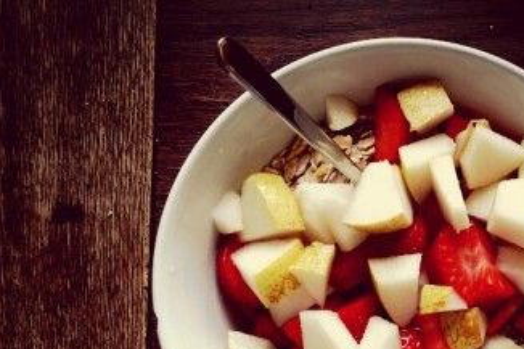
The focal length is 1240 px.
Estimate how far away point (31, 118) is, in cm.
46.7
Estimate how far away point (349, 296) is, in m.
0.436
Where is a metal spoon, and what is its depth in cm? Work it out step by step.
Pixel: (282, 103)
Opposite edges: (217, 41), (357, 177)
Apparent span = sqrt((357 - 217)^2 + (177 - 41)^2) = 195 px
Physical span ≈ 6.3 cm
Distance = focal length * physical span / apparent span = 1240 * 6.3 / 195 = 40.1 cm
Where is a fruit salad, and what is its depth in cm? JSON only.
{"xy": [409, 283], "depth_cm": 41.6}
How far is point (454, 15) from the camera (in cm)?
47.1
